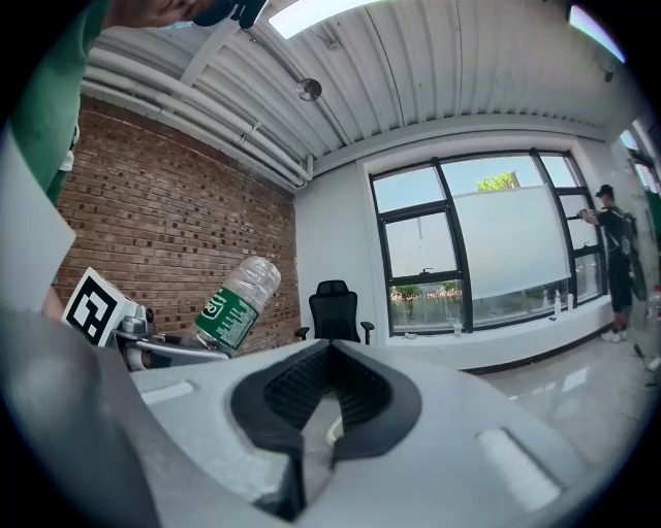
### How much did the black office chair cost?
The photo can't show what the chair cost.

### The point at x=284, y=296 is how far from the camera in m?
1.85 metres.

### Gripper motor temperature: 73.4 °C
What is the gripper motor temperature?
73.4 °C

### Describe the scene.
A wide fisheye view shows a room with a brick wall, a white wall with large dark-framed windows, and a white ceiling with exposed pipes. A clear plastic bottle with a green label is near a black and white square marker on the left, and a black office chair stands in the background. Someone in green is close by on the left, and another person in dark clothes and a cap stands near the windows on the right.

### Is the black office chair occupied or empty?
It's empty.

